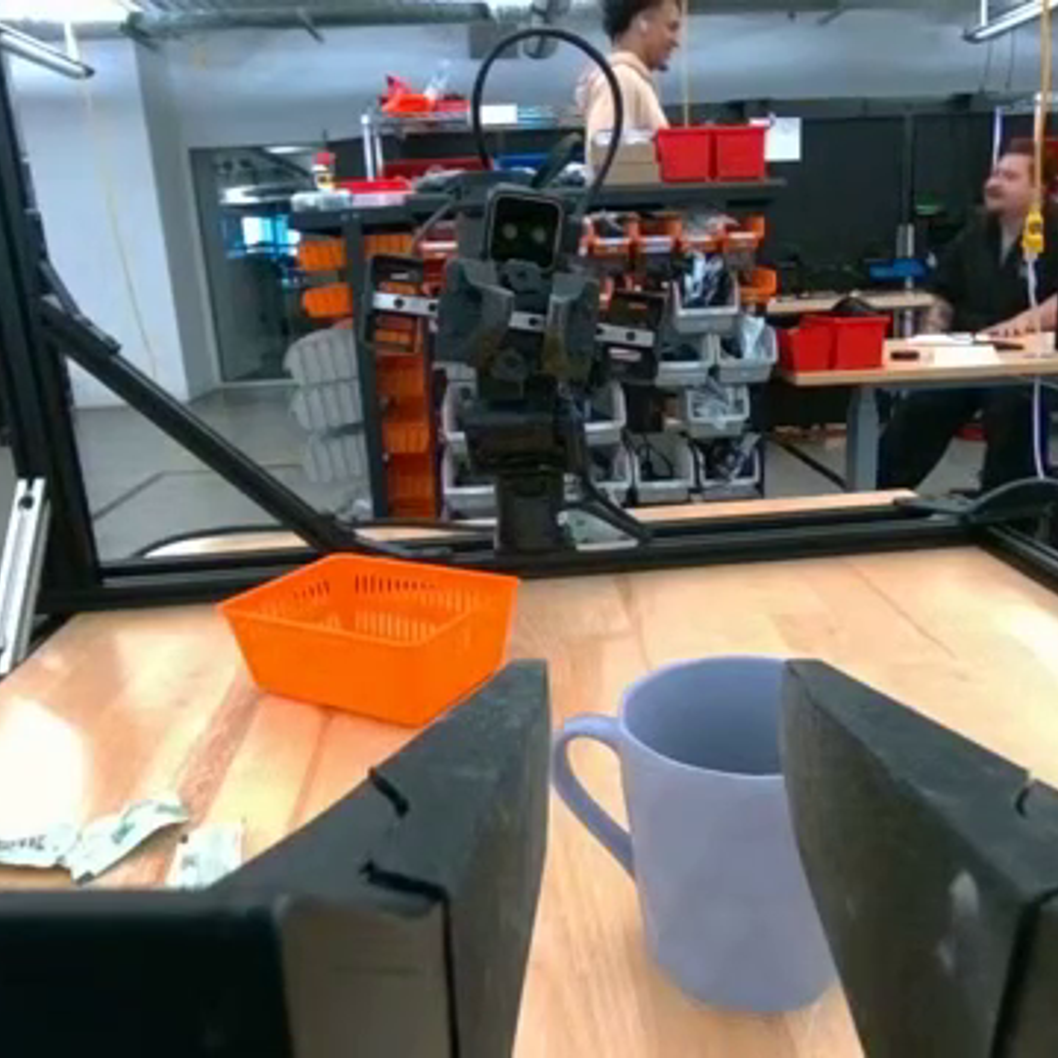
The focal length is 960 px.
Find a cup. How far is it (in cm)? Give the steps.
Pixel: (703, 850)
Edges: (660, 672), (714, 1003)
Span in the image = √((714 − 660)² + (1003 − 672)²) = 335 px
Actual span ≈ 11.3 cm
Depth = focal length × actual span ÷ span in the image = 960 × 11.3 ÷ 335 = 32.4 cm
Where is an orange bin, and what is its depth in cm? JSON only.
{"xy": [360, 601], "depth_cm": 63.4}
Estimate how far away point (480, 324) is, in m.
0.535
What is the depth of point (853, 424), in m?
2.574
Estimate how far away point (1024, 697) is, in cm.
52.5
